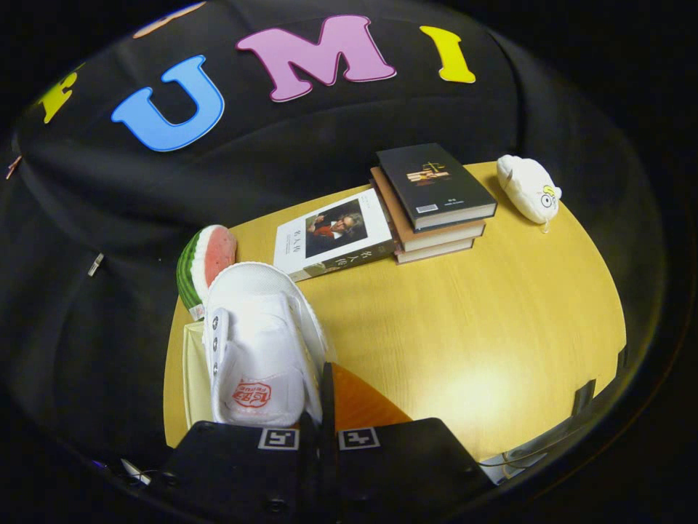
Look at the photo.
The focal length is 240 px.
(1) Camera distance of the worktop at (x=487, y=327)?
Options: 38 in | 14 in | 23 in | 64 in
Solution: 14 in
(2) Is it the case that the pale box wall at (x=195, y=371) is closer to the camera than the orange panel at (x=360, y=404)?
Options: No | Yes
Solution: No
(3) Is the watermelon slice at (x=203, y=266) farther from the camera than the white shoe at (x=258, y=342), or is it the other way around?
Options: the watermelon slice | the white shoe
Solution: the watermelon slice
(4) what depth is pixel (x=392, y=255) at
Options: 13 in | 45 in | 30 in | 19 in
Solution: 19 in
